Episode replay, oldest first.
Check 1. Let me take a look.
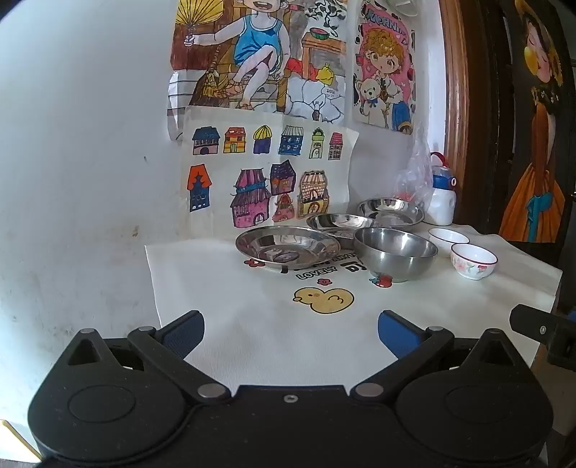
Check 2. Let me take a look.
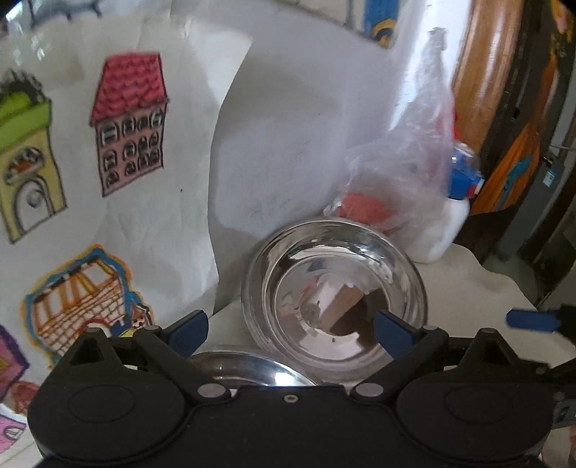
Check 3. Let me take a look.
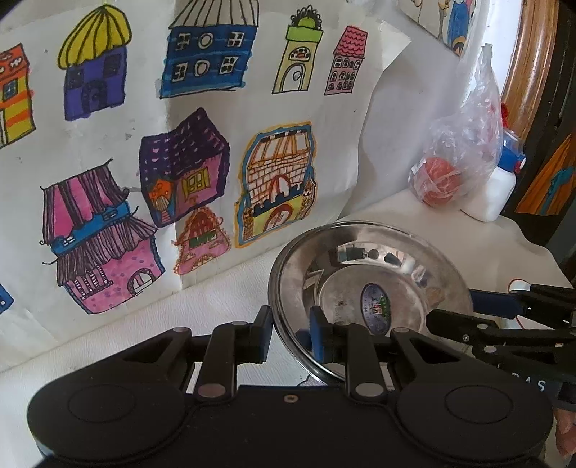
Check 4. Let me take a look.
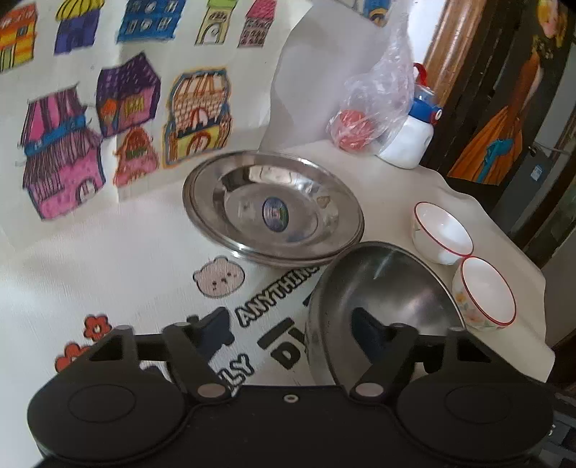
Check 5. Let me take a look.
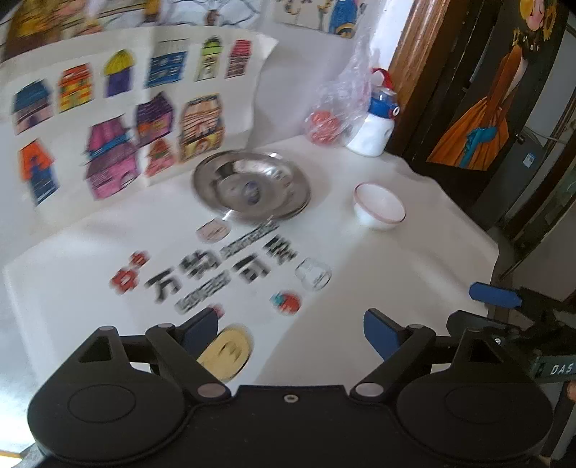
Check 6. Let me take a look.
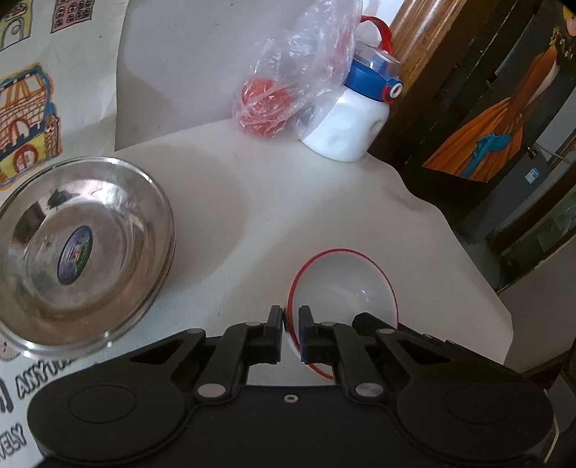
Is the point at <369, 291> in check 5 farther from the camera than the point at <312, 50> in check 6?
Yes.
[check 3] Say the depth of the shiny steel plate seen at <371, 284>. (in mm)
228
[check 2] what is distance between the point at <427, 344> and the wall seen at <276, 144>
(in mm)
172
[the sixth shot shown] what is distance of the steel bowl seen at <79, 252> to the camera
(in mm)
155
